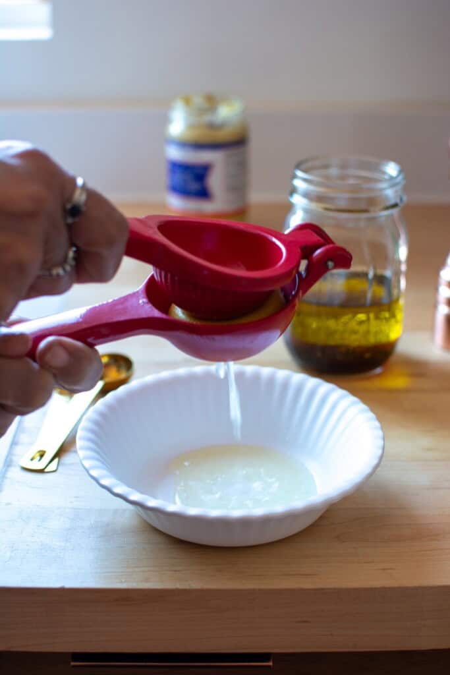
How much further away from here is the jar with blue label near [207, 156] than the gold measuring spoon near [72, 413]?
0.225 m
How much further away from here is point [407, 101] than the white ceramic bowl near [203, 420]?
0.361 m
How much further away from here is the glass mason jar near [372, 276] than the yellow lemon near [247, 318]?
0.160 m
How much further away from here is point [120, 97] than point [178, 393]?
0.364 m
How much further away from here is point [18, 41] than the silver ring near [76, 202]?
0.490 m
